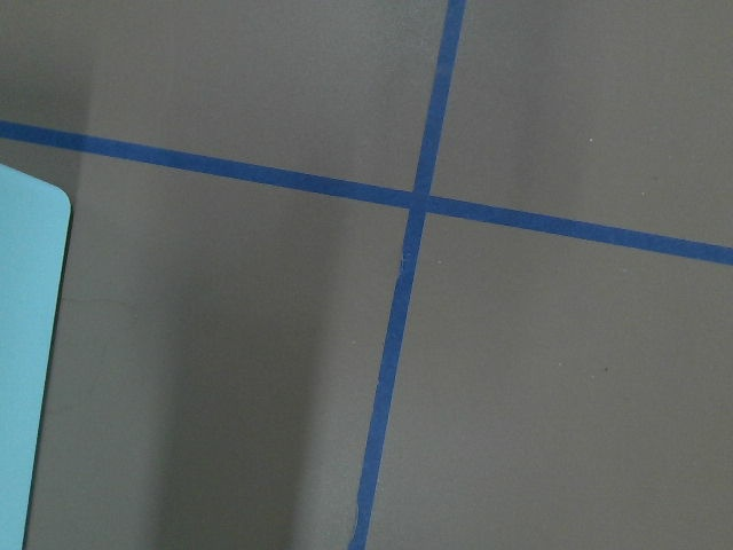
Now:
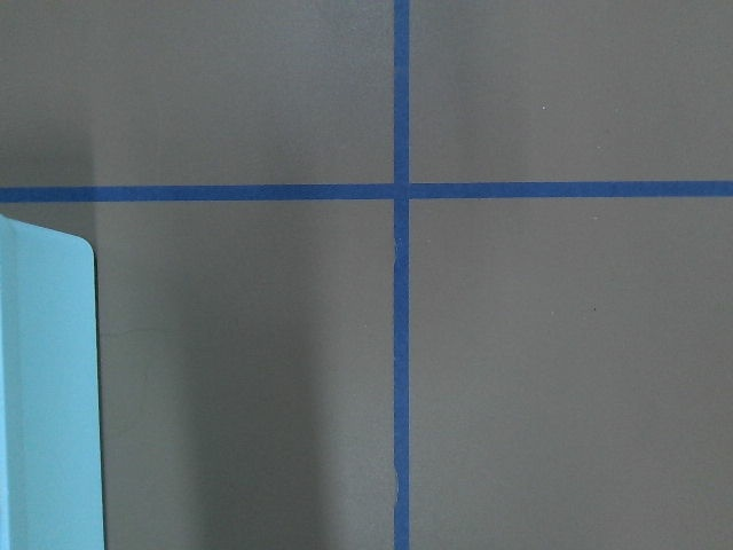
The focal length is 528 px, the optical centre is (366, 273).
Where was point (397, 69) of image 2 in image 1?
[440, 68]
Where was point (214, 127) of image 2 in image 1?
[228, 95]
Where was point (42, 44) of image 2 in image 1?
out of view
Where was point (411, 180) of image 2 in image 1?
[432, 192]
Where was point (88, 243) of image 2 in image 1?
[66, 195]
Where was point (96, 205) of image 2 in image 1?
[83, 156]
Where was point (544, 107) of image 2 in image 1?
[592, 139]
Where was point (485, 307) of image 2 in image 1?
[487, 345]
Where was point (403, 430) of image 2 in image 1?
[374, 462]
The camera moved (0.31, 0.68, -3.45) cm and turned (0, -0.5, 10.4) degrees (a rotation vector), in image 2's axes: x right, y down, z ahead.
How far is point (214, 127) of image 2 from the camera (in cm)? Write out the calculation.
Same point in image 1: (228, 95)
Lens distortion: small
With the camera's turn undone = (228, 95) rotated by (0, 0.5, -10.4) degrees = (203, 123)
Shift in x = 203 - 214 = -11 px
Pixels from centre = 203 - 366 = -163 px
Depth = (focal length * move right - pixels from centre * move ahead) / shift = (528 * 0.31 - (-163) * (-3.45)) / (-11) = (163.68 - 562.35) / (-11) = -398.67 / (-11) = 36.2 cm
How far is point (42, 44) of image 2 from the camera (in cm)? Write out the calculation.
Same point in image 1: out of view, so can't triangulate
Depth by eye ≈ 35.3 cm
